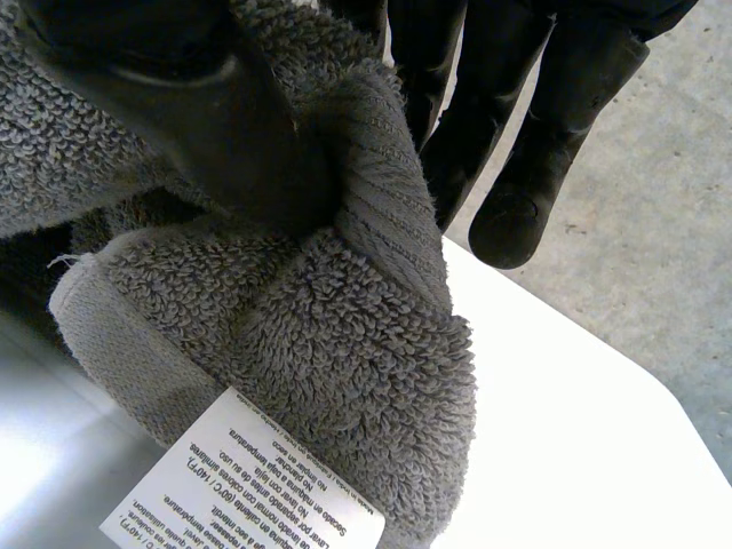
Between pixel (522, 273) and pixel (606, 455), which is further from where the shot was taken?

Pixel (522, 273) is more distant.

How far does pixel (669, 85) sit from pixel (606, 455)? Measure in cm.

About 43.7 cm, straight-line.

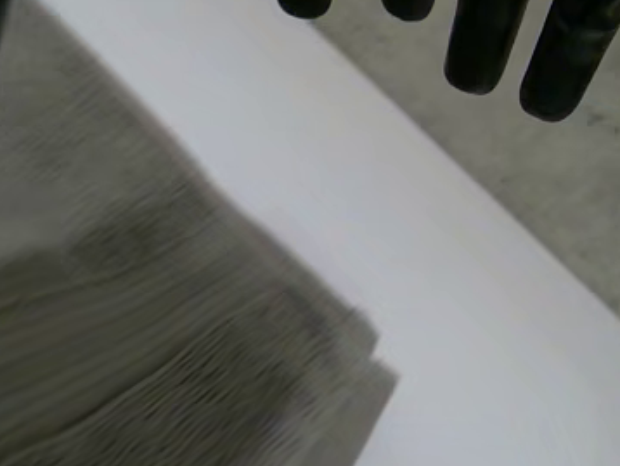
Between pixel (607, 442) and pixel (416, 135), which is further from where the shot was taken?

Pixel (416, 135) is more distant.

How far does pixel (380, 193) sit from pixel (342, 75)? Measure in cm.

About 15.8 cm, straight-line.

